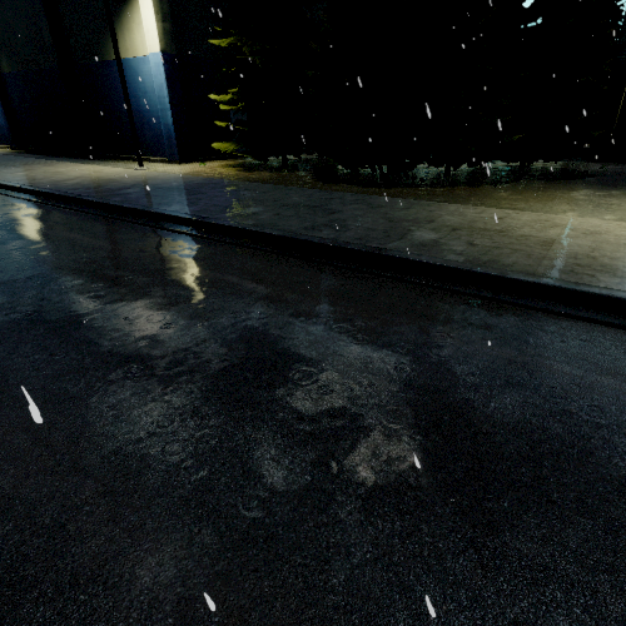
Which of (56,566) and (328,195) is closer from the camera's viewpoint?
(56,566)

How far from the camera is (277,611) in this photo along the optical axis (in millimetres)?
2209

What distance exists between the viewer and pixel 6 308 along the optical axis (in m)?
6.13

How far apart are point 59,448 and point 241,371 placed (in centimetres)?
172

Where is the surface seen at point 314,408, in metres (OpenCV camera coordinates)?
(0.03, 0.92, 3.79)

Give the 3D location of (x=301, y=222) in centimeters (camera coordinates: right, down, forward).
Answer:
(-25, -213, 957)

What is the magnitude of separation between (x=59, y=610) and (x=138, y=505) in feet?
2.32

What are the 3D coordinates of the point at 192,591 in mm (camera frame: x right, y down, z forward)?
(-703, 1635, 2339)

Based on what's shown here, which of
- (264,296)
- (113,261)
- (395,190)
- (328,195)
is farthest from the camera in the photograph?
(395,190)

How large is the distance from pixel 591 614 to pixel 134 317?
567cm

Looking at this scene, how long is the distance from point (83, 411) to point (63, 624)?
79.2 inches

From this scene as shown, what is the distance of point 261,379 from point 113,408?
141cm

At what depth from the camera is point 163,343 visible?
504cm

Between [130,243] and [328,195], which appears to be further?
[328,195]

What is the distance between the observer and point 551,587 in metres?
2.22

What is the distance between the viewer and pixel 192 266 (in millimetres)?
7680

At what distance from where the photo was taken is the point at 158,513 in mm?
2832

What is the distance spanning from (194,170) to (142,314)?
1648 cm

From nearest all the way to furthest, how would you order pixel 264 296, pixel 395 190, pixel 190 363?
pixel 190 363 < pixel 264 296 < pixel 395 190

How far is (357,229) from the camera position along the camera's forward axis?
884 centimetres

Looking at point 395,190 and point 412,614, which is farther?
point 395,190

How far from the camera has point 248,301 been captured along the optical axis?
242 inches

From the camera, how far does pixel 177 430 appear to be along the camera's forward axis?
3610mm
